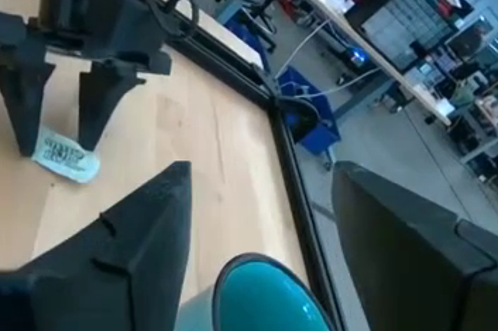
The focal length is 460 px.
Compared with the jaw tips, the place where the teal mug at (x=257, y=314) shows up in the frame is lower.
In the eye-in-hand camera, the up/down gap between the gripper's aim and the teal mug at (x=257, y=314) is 7.4 in down.
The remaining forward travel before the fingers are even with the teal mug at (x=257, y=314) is 5.6 in.
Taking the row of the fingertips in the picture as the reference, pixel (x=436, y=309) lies below it.
